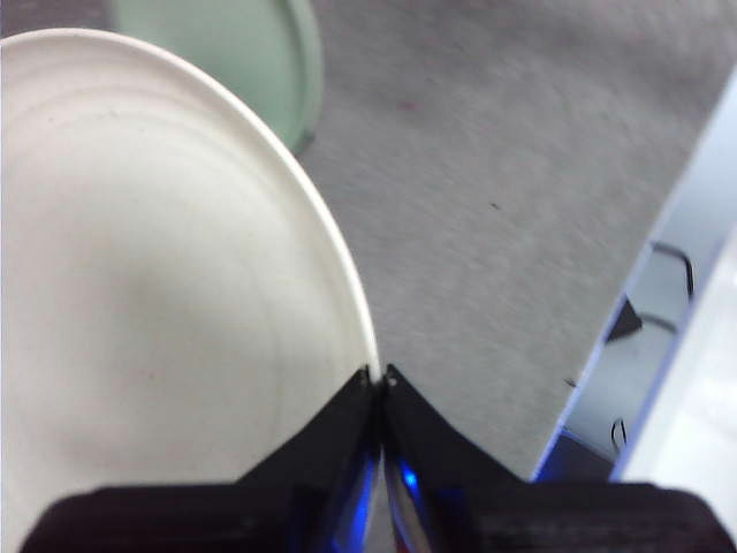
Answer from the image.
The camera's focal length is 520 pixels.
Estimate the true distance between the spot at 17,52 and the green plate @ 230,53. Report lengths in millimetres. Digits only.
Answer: 282
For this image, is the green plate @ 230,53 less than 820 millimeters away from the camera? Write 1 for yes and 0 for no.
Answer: 1
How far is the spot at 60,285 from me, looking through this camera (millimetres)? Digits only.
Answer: 171
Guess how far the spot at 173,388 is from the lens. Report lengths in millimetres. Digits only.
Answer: 169
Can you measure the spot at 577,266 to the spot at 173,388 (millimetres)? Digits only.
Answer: 353
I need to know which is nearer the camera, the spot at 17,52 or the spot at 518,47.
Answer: spot at 17,52
